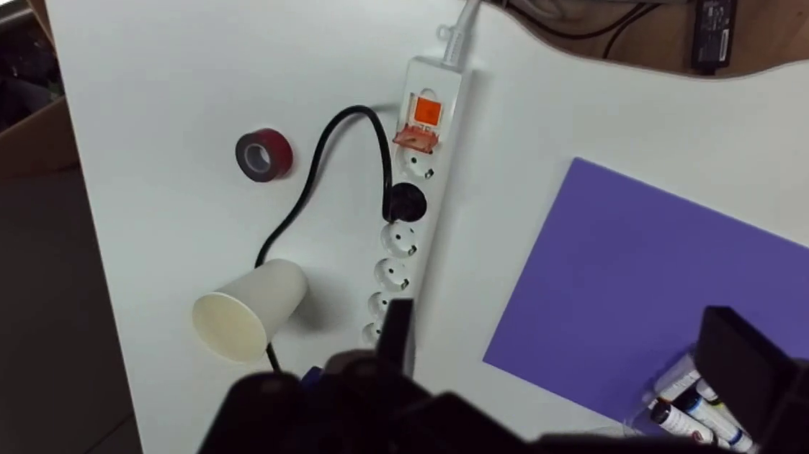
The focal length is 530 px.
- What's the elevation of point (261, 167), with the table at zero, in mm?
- It's 25 millimetres up.
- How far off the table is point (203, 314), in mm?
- It's 103 millimetres up.
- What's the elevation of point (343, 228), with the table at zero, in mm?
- Its height is 0 millimetres.
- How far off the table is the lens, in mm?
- It's 470 millimetres up.
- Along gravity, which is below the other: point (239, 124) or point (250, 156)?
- It's point (239, 124).
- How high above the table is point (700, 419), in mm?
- Its height is 31 millimetres.
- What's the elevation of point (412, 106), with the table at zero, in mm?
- Its height is 34 millimetres.
